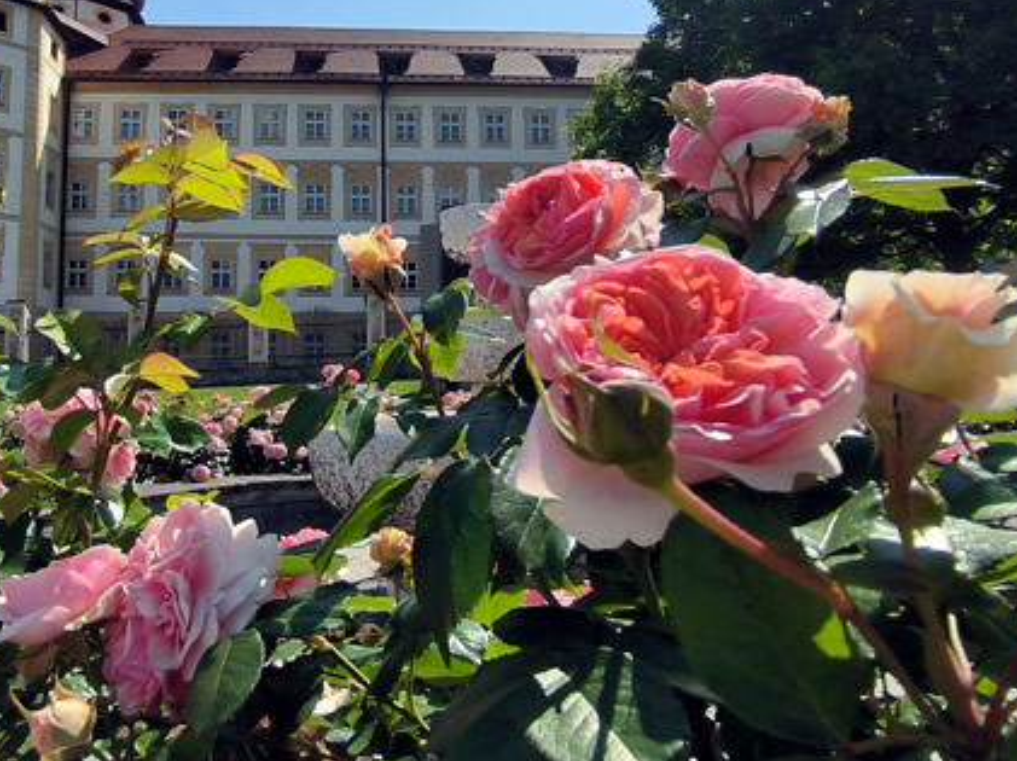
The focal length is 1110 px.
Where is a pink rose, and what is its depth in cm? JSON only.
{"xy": [704, 368], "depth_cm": 33.3}
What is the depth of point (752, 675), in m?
0.33
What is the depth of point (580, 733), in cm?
33.6
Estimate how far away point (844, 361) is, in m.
0.33
